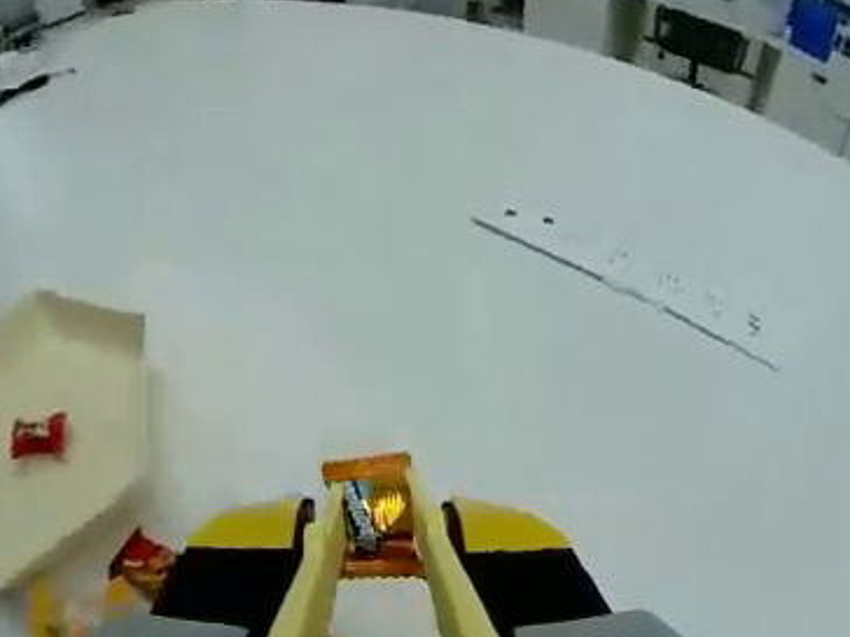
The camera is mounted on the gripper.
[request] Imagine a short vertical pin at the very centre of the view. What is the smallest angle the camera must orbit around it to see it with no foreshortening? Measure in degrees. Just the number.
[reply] 48
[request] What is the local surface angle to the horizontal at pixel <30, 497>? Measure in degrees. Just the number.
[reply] 0
